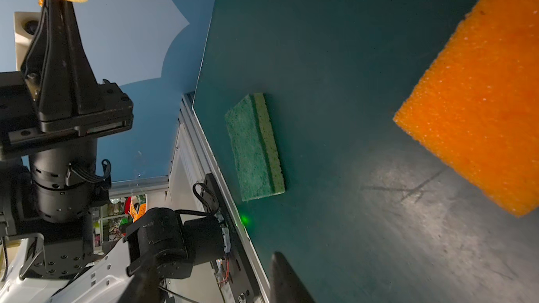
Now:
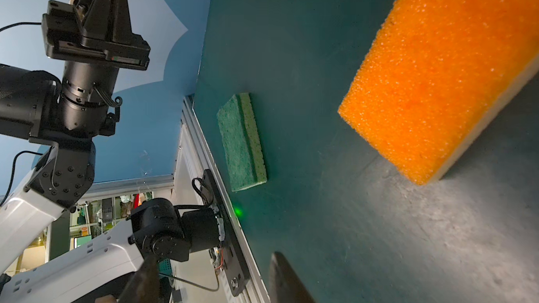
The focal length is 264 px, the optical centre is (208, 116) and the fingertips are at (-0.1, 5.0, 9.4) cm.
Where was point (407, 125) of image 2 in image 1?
[504, 141]
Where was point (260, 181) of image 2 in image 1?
[278, 191]
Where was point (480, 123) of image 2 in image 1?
out of view
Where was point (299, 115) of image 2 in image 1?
[330, 120]
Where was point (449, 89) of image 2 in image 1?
out of view
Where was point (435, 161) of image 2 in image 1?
out of view
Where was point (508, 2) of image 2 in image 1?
out of view
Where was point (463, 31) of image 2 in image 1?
out of view
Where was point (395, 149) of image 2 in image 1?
[483, 169]
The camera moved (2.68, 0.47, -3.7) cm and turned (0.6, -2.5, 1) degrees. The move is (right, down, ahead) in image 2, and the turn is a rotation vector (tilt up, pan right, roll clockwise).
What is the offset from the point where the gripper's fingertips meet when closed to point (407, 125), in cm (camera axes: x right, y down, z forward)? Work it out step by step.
Match in image 1: (504, 141)
Lens distortion: small
With the camera's turn undone = (504, 141) rotated by (-0.6, 2.5, -1) degrees = (532, 140)
Parallax in x = 532 - 407 = 125 px
Pixels from centre = 532 - 208 = 324 px
Depth = (focal length * move right - pixels from centre * move ahead) / parallax = (264 * 2.68 - 324 * (-3.7)) / 125 = (707.52 - (-1198.8)) / 125 = 1906.32 / 125 = 15.3 cm
Right of the camera = (x - centre x) * depth / focal length = (407 - 208) * 15.3 / 264 = 11.5 cm
Down from the camera = (y - centre y) * depth / focal length = (125 - 116) * 15.3 / 264 = 0.5 cm
From the fingertips = (right, down, depth) - fingertips = (11.5, 0.5, 15.3) - (-0.1, 5.0, 9.4) = (11.6, -4.5, 5.9) cm
Is that point where the fingertips would close? no
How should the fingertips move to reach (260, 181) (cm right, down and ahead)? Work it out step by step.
Match in image 1: (278, 191)
Lens distortion: small
With the camera's turn undone = (278, 191) rotated by (-0.6, 2.5, -1) degrees = (292, 194)
Parallax in x = 292 - 260 = 32 px
Pixels from centre = 292 - 208 = 84 px
Depth = (focal length * move right - pixels from centre * move ahead) / parallax = (264 * 2.68 - 84 * (-3.7)) / 32 = (707.52 - (-310.8)) / 32 = 1018.32 / 32 = 31.8 cm
Right of the camera ~ 6.3 cm
Down from the camera ~ 7.3 cm
From the fingertips = (right, down, depth) - fingertips = (6.3, 7.3, 31.8) - (-0.1, 5.0, 9.4) = (6.4, 2.3, 22.4) cm
Is that point where the fingertips would close? no
